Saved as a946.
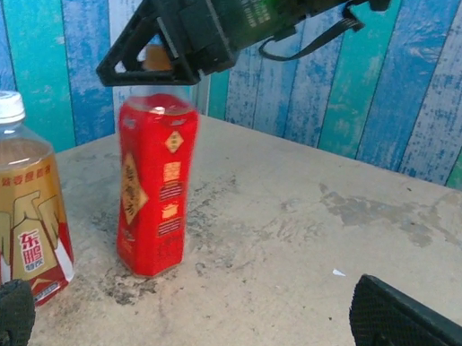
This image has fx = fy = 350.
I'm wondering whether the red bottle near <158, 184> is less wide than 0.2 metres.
Yes.

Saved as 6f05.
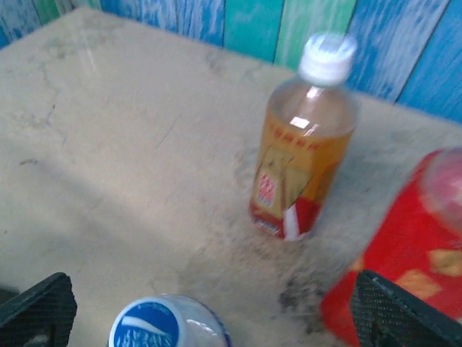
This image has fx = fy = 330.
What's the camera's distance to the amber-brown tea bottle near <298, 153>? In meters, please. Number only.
0.231

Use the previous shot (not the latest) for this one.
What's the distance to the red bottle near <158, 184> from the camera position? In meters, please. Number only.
0.307

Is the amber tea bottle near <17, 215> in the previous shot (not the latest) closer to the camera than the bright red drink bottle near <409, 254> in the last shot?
No.

